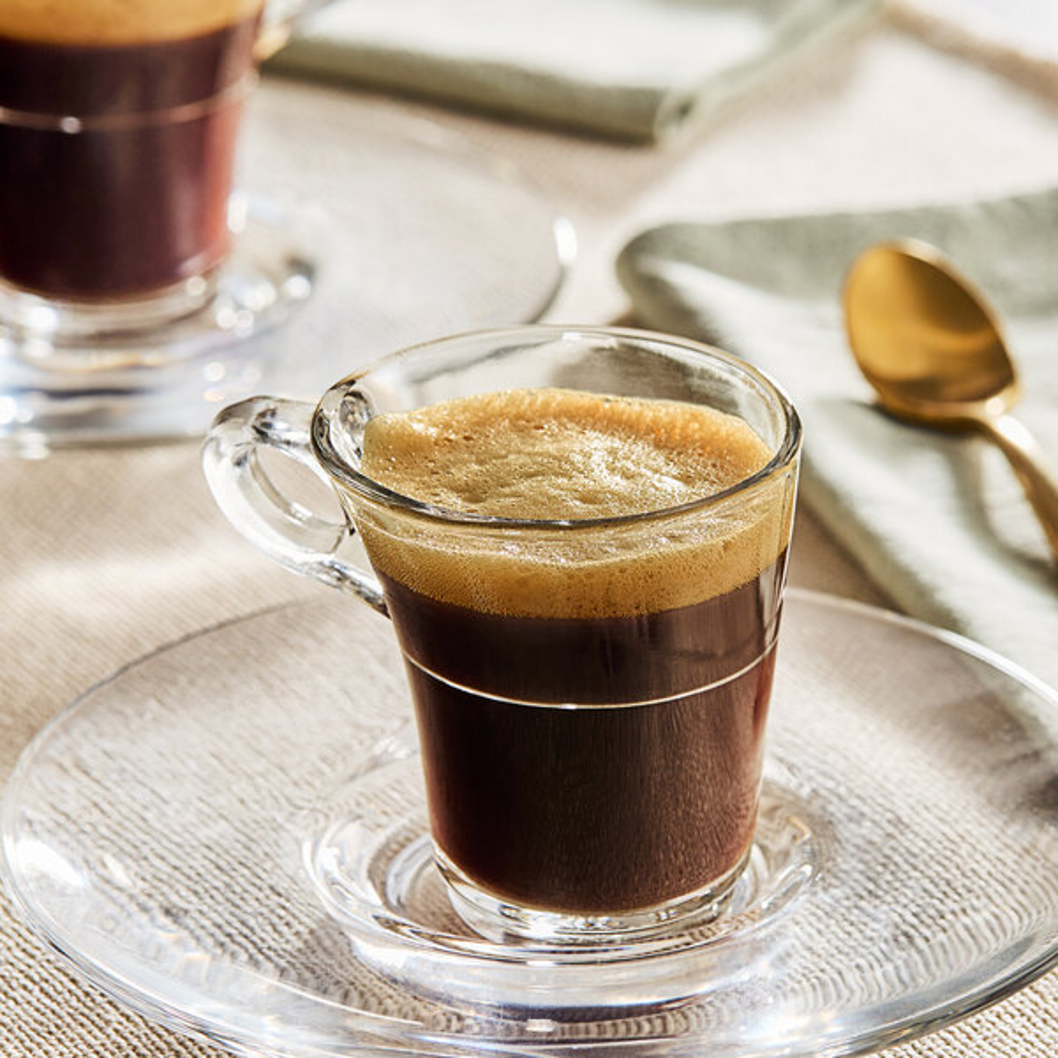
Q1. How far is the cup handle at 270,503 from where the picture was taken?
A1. 38.4 centimetres.

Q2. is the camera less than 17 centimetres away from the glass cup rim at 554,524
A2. No.

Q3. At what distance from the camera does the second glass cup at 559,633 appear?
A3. 34.6 centimetres.

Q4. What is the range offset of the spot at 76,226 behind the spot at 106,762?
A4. 13.7 centimetres.

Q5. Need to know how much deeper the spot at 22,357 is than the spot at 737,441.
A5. 16.1 centimetres.

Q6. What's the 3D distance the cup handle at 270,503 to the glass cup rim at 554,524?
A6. 6.4 centimetres.

